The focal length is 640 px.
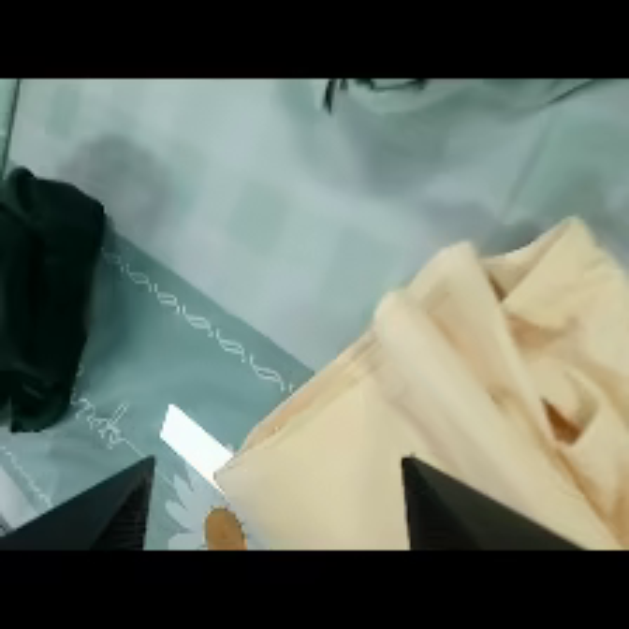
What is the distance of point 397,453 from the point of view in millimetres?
307

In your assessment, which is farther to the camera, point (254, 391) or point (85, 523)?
point (254, 391)

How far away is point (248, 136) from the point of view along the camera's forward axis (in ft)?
1.225

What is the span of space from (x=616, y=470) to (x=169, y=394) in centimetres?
27.9

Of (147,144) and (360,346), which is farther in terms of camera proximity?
(147,144)

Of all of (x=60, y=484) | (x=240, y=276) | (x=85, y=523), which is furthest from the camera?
(x=60, y=484)

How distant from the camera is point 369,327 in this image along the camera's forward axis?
32.2cm

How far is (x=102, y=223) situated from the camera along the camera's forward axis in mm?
467

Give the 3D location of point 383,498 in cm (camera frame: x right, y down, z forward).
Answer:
(5.4, 7.3, 31.4)

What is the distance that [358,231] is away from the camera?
12.88 inches

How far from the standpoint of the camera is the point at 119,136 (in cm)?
45.7

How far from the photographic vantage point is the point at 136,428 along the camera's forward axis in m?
0.472

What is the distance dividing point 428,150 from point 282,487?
0.181 m

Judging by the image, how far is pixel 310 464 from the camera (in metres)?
0.328

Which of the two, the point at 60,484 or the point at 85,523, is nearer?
the point at 85,523

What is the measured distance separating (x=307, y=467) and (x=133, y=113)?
0.276 meters

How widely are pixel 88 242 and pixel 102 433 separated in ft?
0.488

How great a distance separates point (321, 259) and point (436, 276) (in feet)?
0.267

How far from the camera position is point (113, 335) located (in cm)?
48.0

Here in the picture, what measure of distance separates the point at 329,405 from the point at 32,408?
1.021 feet

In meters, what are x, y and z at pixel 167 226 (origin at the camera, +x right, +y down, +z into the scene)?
(-0.071, -0.082, 0.428)

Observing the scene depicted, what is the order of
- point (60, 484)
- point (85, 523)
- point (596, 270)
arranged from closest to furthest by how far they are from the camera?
1. point (85, 523)
2. point (596, 270)
3. point (60, 484)

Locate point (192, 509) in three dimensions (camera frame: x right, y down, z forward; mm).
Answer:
(-55, 109, 438)
